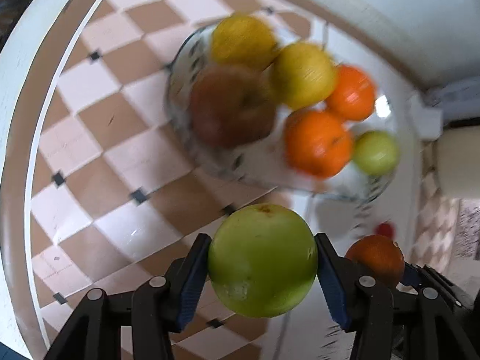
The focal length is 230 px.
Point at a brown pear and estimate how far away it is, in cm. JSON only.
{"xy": [232, 105], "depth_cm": 14.0}
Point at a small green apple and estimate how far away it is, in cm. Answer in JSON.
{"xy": [375, 153], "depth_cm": 20.7}
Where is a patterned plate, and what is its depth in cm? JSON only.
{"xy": [218, 167], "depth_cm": 17.5}
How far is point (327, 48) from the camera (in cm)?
25.2
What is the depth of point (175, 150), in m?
0.187
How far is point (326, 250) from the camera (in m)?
0.098
